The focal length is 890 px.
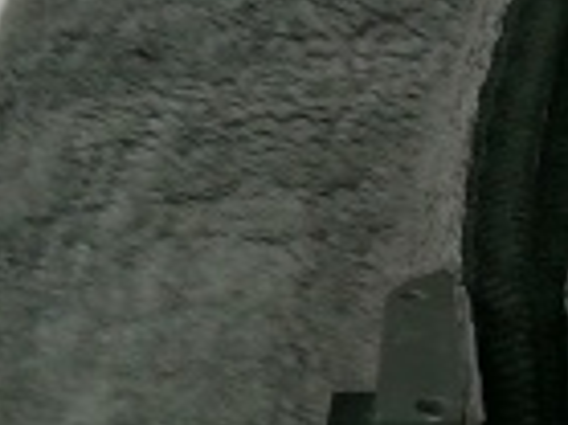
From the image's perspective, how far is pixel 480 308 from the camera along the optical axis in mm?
100

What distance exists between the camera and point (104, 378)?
0.485ft

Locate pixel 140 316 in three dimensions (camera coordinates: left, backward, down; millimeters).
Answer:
(23, -150, 17)

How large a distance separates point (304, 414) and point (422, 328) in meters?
0.031

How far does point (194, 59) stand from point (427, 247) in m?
0.078

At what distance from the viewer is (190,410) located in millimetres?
130

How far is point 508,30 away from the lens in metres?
0.127

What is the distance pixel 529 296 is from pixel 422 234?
0.082ft

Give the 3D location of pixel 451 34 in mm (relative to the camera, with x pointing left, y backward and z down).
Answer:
(-28, -145, -29)

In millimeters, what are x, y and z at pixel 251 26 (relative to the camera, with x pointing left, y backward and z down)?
(5, -175, -35)

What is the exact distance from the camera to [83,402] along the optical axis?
0.484 feet

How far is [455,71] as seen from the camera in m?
0.137

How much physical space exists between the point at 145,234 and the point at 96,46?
51 mm

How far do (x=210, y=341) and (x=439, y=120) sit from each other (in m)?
0.048

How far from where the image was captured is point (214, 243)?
5.85 inches

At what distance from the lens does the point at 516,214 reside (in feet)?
0.342

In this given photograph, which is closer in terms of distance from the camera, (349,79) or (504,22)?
(504,22)

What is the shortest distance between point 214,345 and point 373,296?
0.028 metres

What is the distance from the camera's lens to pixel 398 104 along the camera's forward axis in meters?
0.143
